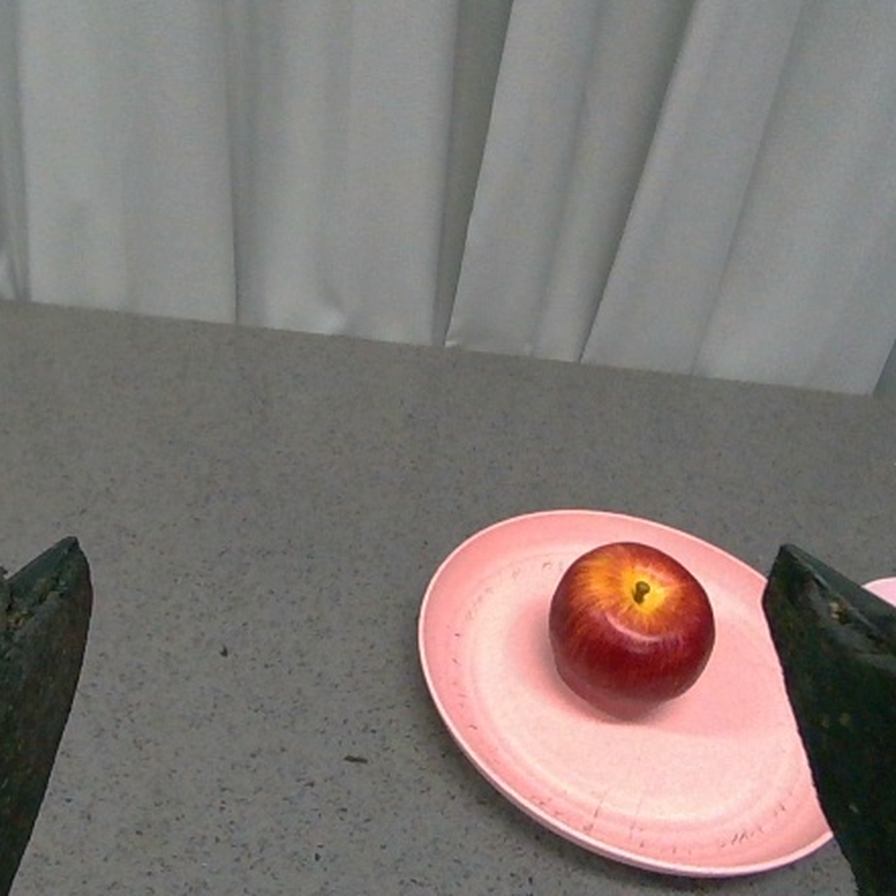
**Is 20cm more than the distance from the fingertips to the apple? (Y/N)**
N

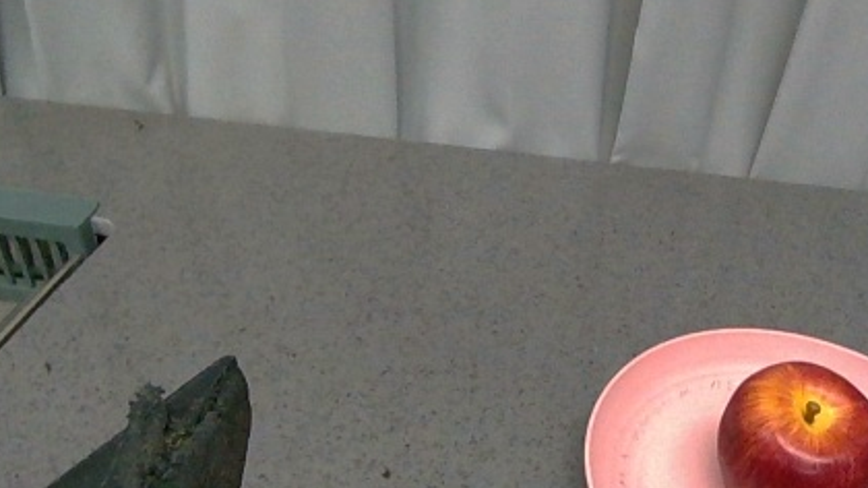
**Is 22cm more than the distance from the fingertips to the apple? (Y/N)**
N

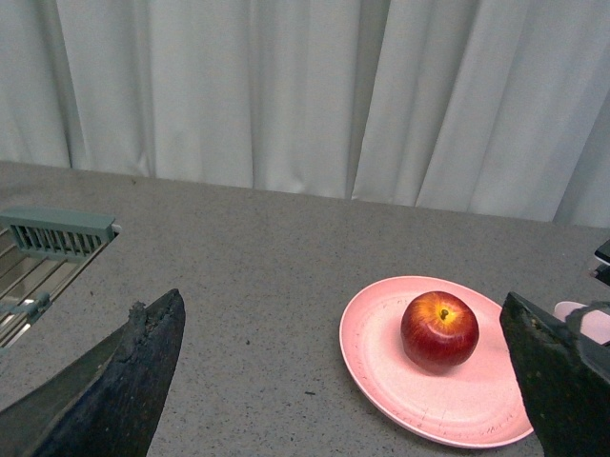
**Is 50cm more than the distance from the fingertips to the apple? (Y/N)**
Y

